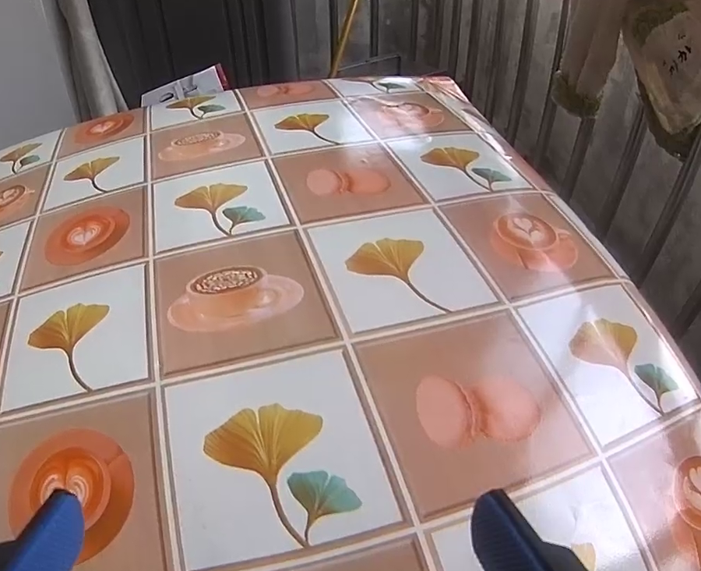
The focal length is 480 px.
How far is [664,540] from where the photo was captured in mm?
159

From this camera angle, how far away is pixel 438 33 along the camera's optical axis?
1521mm

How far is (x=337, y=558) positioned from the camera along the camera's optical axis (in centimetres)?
15.7

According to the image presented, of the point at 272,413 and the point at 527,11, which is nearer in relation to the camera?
the point at 272,413

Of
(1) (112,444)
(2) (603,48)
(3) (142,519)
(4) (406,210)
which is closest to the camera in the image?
(3) (142,519)

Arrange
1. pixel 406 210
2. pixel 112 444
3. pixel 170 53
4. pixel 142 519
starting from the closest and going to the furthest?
pixel 142 519 < pixel 112 444 < pixel 406 210 < pixel 170 53

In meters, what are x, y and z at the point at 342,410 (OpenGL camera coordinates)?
(-0.003, -0.055, -0.206)

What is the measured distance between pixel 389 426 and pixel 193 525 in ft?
0.304

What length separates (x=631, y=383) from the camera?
0.221 metres

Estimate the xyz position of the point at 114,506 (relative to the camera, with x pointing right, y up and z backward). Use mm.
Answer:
(-96, -89, -163)

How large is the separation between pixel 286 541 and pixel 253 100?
413 mm

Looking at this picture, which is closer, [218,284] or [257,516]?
[257,516]

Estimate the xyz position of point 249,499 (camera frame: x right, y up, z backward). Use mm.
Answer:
(-39, -84, -173)

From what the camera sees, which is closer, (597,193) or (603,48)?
(603,48)

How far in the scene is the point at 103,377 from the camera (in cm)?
21.1

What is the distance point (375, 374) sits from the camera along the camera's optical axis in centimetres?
22.1

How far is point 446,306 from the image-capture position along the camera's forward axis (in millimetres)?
256

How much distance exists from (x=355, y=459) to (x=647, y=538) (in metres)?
0.141

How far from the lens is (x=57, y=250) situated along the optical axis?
0.933ft

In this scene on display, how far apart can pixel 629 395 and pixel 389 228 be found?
174 mm

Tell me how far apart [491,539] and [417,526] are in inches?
3.13

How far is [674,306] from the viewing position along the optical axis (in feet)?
2.813

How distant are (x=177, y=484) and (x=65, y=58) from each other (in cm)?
107.1
